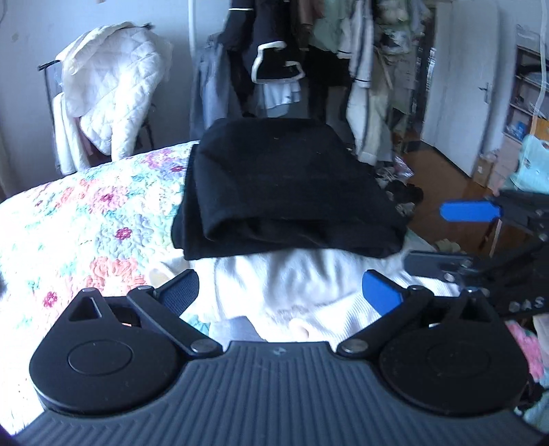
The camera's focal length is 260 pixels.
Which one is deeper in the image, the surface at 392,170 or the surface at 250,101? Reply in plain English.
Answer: That would be the surface at 392,170.
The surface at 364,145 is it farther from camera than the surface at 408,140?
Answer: no
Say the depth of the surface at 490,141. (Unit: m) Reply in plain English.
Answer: Looks like 1.9 m.
